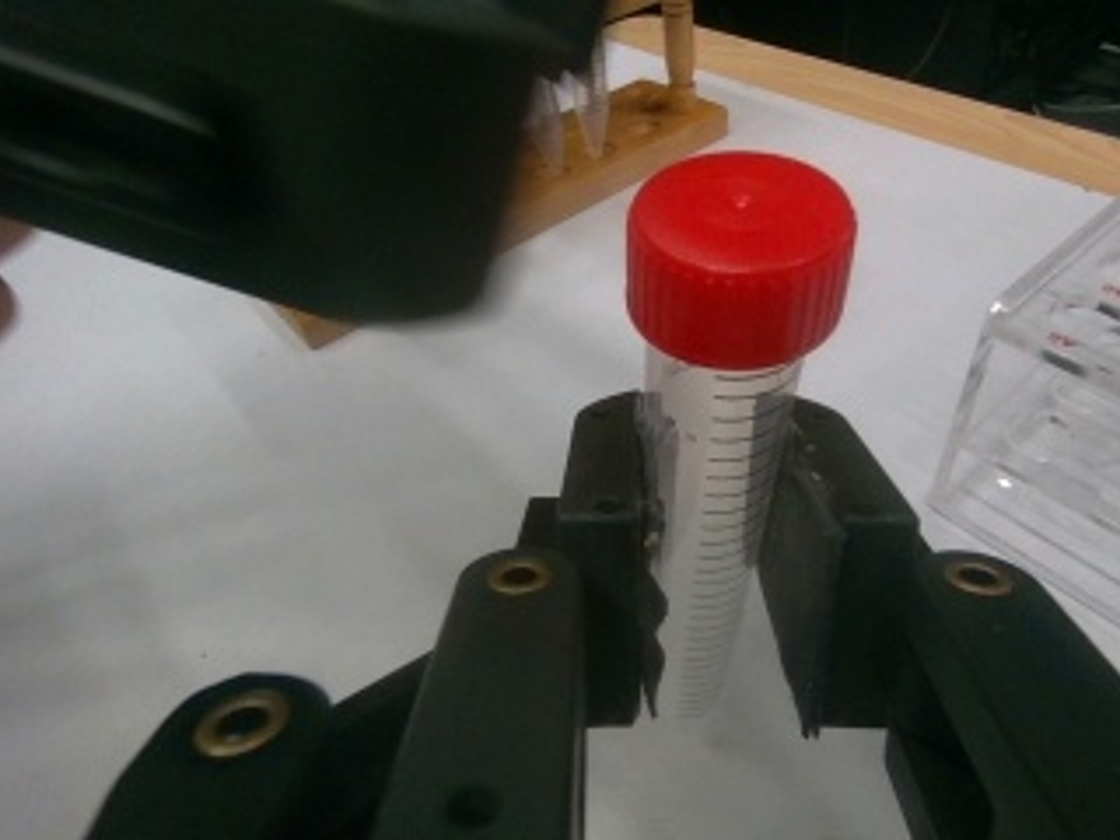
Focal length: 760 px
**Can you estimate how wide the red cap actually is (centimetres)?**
1.6 cm.

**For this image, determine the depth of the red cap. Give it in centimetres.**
5.6 cm.

